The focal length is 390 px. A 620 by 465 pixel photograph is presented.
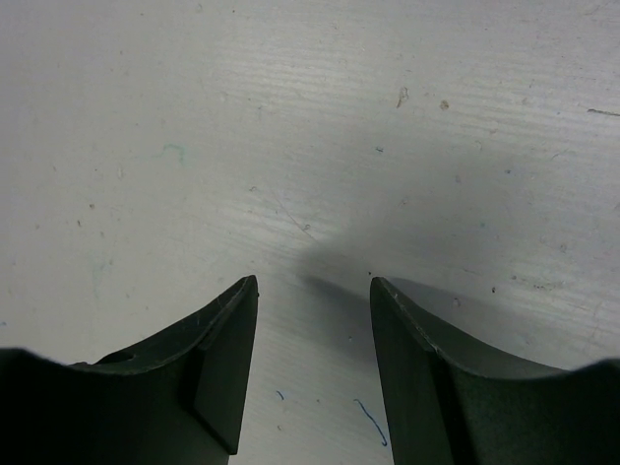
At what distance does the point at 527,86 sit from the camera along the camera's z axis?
124 mm

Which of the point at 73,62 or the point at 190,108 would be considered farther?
the point at 73,62

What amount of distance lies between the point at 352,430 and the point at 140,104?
180 mm

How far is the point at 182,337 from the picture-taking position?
3.42 inches

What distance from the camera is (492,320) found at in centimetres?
14.0

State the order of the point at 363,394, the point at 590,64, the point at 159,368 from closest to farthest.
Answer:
the point at 159,368 < the point at 590,64 < the point at 363,394

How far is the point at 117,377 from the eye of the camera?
0.154 feet

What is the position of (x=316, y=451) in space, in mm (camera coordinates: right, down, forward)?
(3, 104, 180)

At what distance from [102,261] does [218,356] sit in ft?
0.51

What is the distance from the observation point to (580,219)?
0.12 meters

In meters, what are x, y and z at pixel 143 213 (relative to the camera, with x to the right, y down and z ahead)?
(-0.084, -0.010, 0.197)

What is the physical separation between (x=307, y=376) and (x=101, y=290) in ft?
0.42

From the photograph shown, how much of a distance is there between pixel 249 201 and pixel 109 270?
9.9 centimetres

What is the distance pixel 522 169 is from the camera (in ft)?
0.42

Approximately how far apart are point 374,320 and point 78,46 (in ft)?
0.64

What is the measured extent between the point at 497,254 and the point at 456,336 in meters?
0.06

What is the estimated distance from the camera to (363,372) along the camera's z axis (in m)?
0.16

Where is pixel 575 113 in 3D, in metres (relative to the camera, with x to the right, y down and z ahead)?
(0.084, -0.038, 0.120)

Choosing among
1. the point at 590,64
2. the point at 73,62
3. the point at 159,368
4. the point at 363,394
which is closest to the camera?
the point at 159,368

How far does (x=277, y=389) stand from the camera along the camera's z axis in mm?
183

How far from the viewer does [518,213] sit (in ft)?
0.43

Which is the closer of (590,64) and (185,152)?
(590,64)

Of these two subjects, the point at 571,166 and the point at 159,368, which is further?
the point at 571,166
